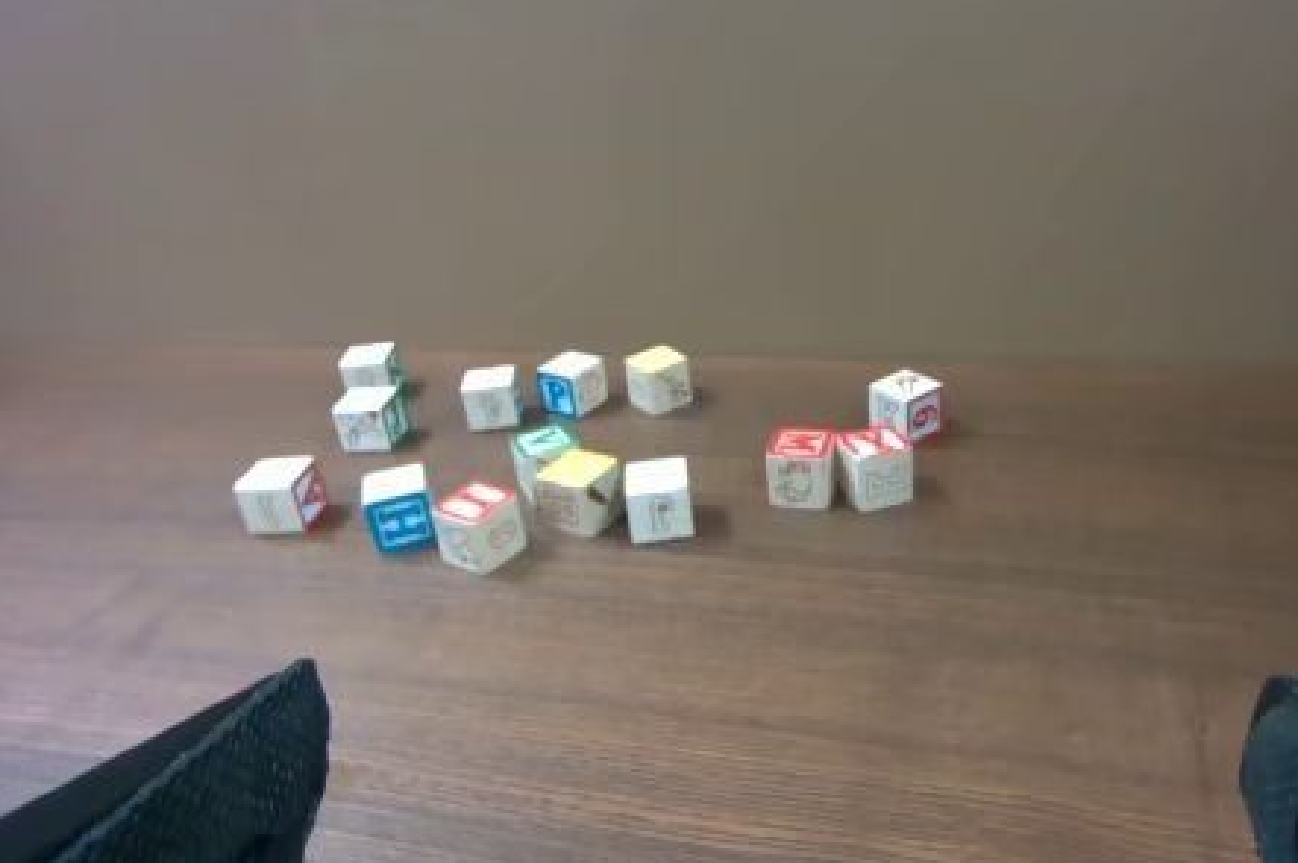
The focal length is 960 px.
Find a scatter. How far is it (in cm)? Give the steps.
Location: (577, 491)
Endpoints: (577, 450), (577, 535)
Size in pixels = 535 − 450 = 85 px
Real size ≈ 4.2 cm
Depth = focal length × real size ÷ size in pixels = 960 × 4.2 ÷ 85 = 47.4 cm
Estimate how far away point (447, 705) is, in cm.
36.8
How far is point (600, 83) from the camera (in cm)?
60.2
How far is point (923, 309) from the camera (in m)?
0.626
